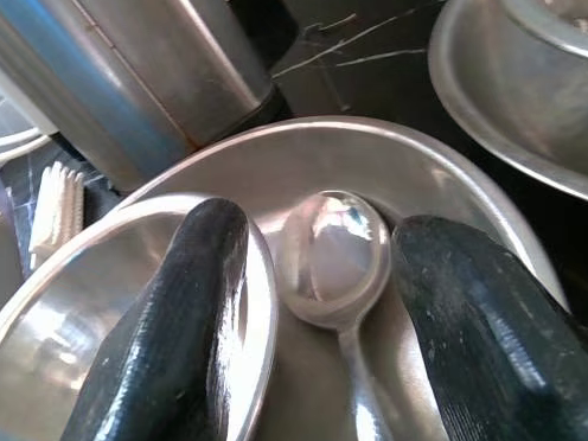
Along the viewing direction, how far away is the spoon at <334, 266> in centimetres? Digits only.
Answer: 15.1
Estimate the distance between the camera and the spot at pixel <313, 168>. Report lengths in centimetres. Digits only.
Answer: 17.5
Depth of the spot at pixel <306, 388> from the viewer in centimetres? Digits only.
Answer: 14.0
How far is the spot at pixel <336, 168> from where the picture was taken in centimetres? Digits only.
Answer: 17.0
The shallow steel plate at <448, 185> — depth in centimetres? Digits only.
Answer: 13.7
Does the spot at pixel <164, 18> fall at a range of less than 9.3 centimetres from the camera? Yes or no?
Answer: no
